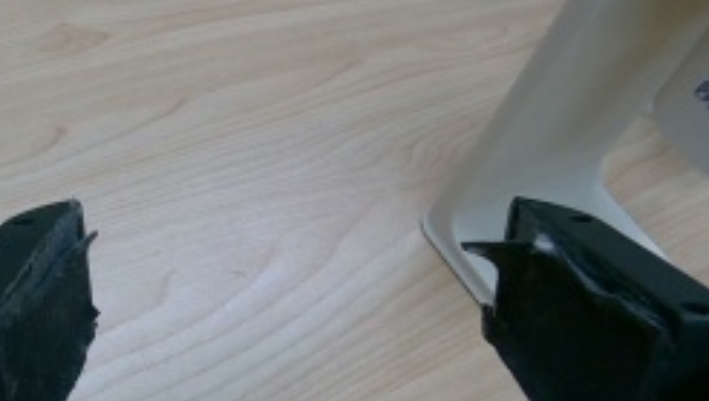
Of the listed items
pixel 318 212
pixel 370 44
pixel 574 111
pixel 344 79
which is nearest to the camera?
pixel 574 111

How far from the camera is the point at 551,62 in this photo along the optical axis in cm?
23.3

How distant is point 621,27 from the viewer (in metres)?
0.226

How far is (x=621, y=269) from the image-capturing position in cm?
8.7

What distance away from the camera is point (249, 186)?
0.298 m

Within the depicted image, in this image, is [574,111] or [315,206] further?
[315,206]

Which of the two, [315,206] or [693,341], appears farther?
[315,206]

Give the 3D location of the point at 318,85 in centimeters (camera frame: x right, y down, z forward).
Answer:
(-2.2, -6.4, 35.9)

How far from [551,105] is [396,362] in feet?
0.382

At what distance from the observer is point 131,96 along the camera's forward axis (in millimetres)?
313

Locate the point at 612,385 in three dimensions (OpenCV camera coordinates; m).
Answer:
(0.033, 0.024, 0.085)

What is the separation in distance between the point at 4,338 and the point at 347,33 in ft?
1.157

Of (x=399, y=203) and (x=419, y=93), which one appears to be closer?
(x=399, y=203)

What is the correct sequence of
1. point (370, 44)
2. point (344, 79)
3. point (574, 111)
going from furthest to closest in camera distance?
point (370, 44) > point (344, 79) > point (574, 111)

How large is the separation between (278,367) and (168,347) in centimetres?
4.4

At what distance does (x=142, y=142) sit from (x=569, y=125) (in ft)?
0.624

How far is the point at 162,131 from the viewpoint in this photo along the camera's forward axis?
0.304m

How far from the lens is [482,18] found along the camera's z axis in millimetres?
448

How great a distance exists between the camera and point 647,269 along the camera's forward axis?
88 millimetres

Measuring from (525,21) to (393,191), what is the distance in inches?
8.03

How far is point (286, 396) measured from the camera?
0.236 meters

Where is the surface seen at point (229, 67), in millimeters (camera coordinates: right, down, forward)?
(-70, -74, 348)

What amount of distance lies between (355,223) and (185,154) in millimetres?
89
